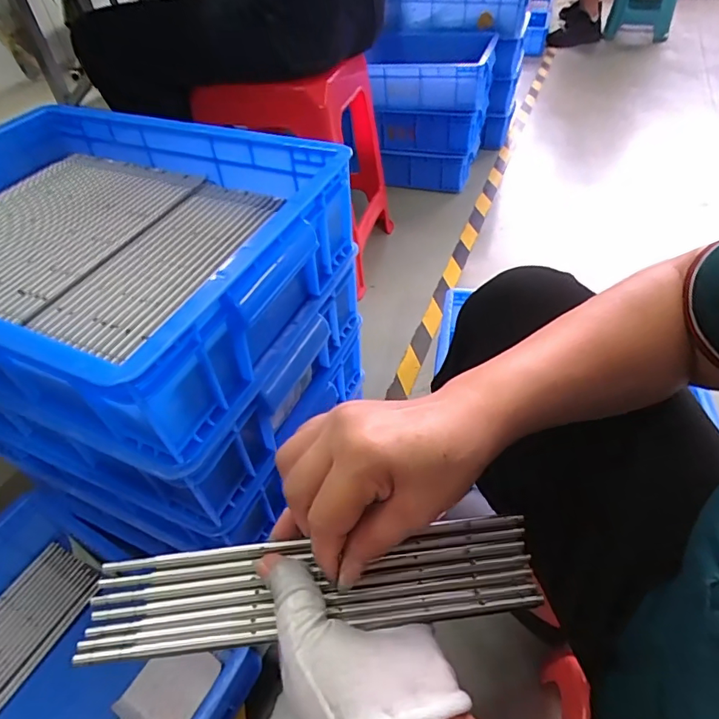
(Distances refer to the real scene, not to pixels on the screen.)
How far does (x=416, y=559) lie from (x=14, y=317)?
1.150 ft

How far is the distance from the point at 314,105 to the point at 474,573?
2.626ft

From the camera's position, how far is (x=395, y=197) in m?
1.373

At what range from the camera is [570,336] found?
12.24 inches

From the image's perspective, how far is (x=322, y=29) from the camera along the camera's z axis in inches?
30.38

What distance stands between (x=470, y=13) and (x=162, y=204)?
1.231m

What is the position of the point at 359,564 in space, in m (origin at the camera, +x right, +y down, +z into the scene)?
(0.000, 0.111, 0.259)

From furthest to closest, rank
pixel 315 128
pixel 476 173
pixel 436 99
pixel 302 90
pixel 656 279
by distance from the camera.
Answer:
pixel 476 173, pixel 436 99, pixel 315 128, pixel 302 90, pixel 656 279

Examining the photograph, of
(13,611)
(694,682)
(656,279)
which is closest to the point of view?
(694,682)

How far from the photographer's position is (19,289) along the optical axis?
0.397 m

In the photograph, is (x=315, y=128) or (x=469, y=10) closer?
(x=315, y=128)

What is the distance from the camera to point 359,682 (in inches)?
8.44

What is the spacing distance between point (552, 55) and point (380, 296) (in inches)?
61.03

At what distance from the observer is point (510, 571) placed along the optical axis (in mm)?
290

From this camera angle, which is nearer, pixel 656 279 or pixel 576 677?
pixel 656 279

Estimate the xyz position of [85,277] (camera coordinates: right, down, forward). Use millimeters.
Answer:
(-233, -70, 408)

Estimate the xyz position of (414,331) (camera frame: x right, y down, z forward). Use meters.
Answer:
(0.119, -0.059, 1.030)

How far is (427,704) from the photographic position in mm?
213

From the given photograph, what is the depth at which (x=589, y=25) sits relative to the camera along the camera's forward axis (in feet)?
7.054

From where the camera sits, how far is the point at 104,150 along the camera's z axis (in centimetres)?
54.1

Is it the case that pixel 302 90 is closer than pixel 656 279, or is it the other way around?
pixel 656 279

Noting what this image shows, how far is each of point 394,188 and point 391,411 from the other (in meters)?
1.239

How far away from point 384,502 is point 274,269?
0.205 meters
